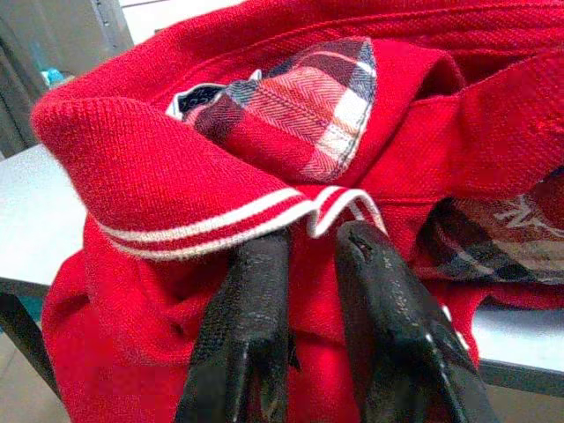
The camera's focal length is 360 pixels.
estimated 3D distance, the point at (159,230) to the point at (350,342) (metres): 0.05
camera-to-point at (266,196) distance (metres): 0.08
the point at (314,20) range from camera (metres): 0.12
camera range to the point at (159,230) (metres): 0.07
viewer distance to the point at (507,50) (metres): 0.10
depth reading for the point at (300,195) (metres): 0.09
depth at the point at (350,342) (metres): 0.08
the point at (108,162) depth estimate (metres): 0.07
